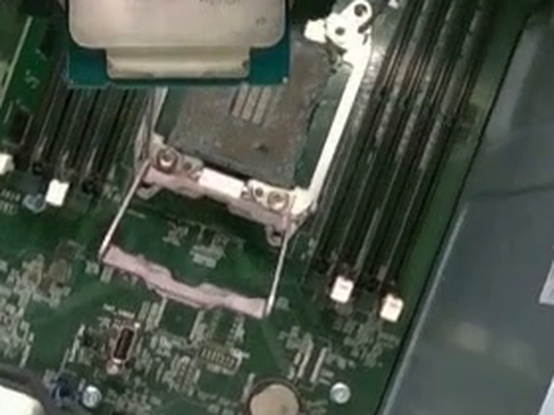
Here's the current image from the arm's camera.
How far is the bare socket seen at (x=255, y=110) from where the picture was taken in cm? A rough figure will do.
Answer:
~31 centimeters.
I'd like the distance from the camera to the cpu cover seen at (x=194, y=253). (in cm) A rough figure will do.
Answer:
~31 centimeters.
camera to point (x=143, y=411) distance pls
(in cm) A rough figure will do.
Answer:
~31 centimeters.
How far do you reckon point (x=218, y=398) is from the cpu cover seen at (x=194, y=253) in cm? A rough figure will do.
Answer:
~6 centimeters.
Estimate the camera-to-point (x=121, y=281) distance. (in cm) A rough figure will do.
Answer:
~31 centimeters.
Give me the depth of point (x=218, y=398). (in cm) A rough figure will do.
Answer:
~31 centimeters.
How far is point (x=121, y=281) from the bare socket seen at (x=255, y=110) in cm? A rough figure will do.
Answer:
~9 centimeters.
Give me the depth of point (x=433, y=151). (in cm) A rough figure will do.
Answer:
~32 centimeters.
